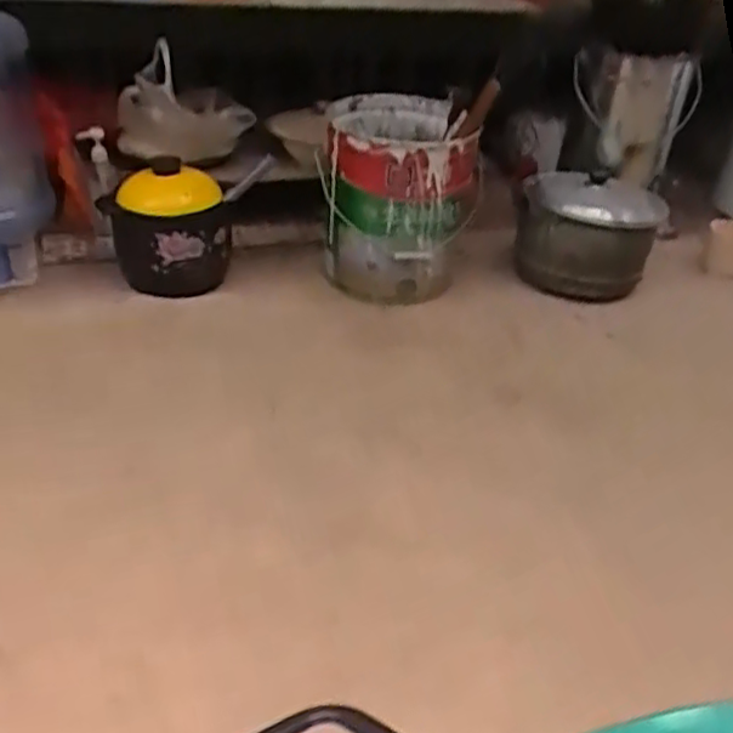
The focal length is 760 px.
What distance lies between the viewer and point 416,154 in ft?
4.392

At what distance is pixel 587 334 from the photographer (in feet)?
4.854

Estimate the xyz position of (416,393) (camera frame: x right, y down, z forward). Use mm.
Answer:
(83, 45, 1259)

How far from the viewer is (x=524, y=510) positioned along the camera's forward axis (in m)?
1.100

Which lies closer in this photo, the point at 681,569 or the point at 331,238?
the point at 681,569

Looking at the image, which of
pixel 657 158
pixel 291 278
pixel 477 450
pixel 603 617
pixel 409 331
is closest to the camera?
pixel 603 617

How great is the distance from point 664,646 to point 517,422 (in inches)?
15.93

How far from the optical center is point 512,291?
161.0cm

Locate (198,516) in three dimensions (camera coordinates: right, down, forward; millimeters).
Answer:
(-230, 205, 1048)

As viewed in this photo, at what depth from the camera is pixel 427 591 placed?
0.978m

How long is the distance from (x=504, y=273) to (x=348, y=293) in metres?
0.389

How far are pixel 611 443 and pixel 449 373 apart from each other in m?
0.282

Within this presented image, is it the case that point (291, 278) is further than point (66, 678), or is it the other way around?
point (291, 278)

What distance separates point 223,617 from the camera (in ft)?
2.967

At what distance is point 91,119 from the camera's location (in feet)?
5.721

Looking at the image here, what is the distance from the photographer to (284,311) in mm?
1428

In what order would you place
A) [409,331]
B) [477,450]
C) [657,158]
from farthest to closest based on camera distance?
1. [657,158]
2. [409,331]
3. [477,450]

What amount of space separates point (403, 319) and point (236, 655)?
0.727 meters

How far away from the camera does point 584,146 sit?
1.781 m

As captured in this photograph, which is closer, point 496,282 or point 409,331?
point 409,331

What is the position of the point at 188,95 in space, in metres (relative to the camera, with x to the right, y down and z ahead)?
(-0.367, -0.559, 1.577)

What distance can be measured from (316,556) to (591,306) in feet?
2.960

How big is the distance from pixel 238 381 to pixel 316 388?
15.3 cm
